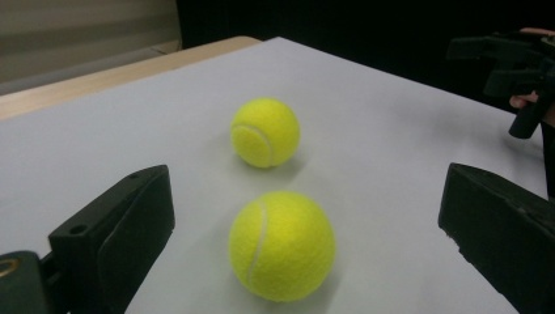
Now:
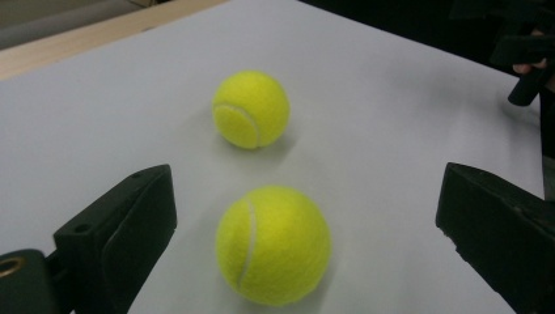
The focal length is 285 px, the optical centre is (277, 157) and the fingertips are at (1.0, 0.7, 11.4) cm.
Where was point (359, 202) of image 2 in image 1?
[364, 217]
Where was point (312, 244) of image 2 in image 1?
[317, 238]
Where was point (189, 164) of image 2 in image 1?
[204, 180]
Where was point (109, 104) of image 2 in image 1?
[135, 127]
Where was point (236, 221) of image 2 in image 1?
[248, 216]
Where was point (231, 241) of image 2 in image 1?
[243, 233]
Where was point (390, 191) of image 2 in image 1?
[394, 208]
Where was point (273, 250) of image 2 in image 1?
[281, 241]
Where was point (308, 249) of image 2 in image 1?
[313, 242]
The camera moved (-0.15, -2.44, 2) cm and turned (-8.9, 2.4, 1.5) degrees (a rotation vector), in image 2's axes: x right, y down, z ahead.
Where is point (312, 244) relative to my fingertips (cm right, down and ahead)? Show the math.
Same point in image 1: (317, 238)
Lens distortion: small
Without the rotation = (317, 238) rotated by (8.9, -2.4, -1.5) degrees = (305, 191)
Shift in y = 191 − 244 = -53 px
Pixels from centre = 191 − 157 = 34 px
Depth = (focal length × move down − pixels from centre × move ahead) ÷ shift = (285 × (-2.44) − 34 × 2) ÷ (-53) = (-695.4 − 68) ÷ (-53) = -763.4 ÷ (-53) = 14.4 cm
Right of the camera = (x − centre x) × depth ÷ focal length = (312 − 277) × 14.4 ÷ 285 = 1.8 cm
Down from the camera = (y − centre y) × depth ÷ focal length = (244 − 157) × 14.4 ÷ 285 = 4.4 cm
Offset = (right, down, depth) − fingertips = (1.8, 4.4, 14.4) − (1.0, 0.7, 11.4) = (0.8, 3.7, 3.0) cm
If I closed now, would that point be between the fingertips? no
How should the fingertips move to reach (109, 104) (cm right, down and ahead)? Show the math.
Same point in image 1: (135, 127)
Lens distortion: small
Without the rotation = (135, 127) rotated by (8.9, -2.4, -1.5) degrees = (114, 84)
Shift in y = 84 − 104 = -20 px
Pixels from centre = 84 − 157 = -73 px
Depth = (focal length × move down − pixels from centre × move ahead) ÷ shift = (285 × (-2.44) − (-73) × 2) ÷ (-20) = (-695.4 − (-146)) ÷ (-20) = -549.4 ÷ (-20) = 27.5 cm
Right of the camera ≈ -16.5 cm
Down from the camera ≈ -5.2 cm
Offset = (right, down, depth) − fingertips = (-16.5, -5.2, 27.5) − (1.0, 0.7, 11.4) = (-17.5, -5.9, 16.1) cm
If I closed now, would that point be between the fingertips? no
